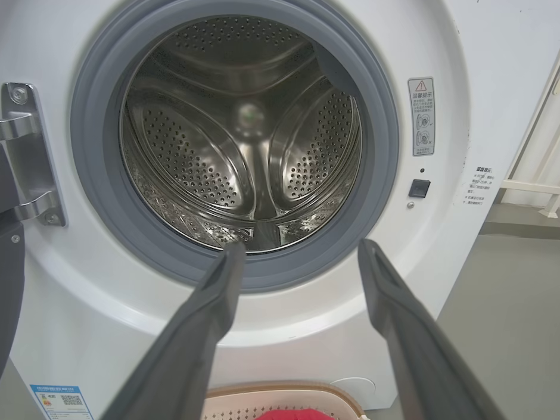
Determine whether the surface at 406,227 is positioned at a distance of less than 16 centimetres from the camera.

No

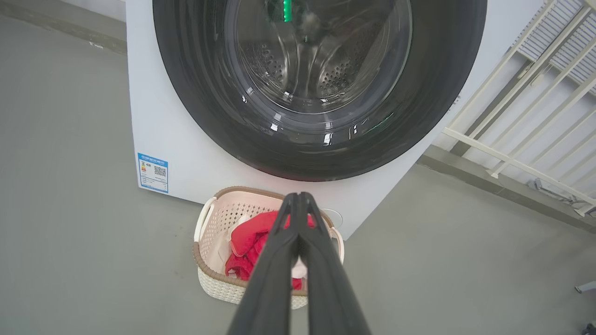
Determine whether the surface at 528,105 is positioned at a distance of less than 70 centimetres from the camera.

No

